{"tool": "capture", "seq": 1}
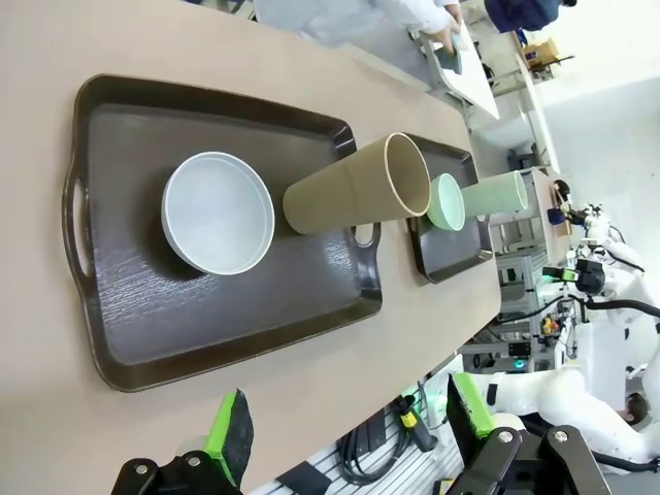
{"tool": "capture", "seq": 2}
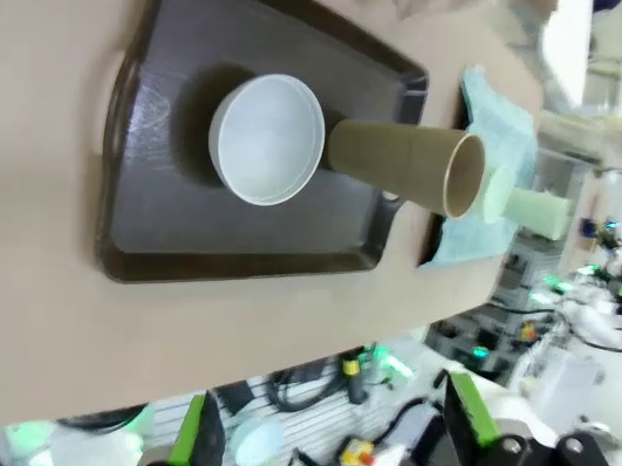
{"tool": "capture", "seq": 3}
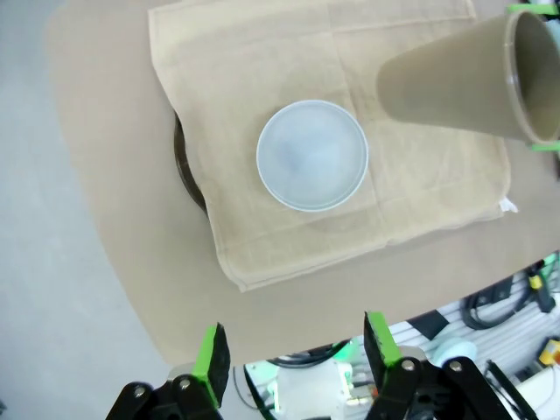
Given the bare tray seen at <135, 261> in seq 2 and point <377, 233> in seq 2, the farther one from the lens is point <377, 233> in seq 2.
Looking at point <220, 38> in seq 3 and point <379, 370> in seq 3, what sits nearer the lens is point <379, 370> in seq 3.
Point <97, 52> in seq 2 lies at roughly 28cm from the camera.
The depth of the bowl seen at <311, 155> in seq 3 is 34cm.
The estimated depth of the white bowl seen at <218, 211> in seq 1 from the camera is 38cm.
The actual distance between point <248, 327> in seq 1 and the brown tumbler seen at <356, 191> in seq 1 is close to 20cm.
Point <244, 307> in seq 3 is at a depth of 42cm.
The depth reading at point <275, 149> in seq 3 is 34cm.
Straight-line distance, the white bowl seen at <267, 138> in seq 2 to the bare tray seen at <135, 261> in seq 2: 17cm.
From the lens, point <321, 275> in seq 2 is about 64cm away.
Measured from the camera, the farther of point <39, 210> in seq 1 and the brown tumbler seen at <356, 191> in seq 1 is the brown tumbler seen at <356, 191> in seq 1.
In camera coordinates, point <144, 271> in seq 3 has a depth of 38cm.
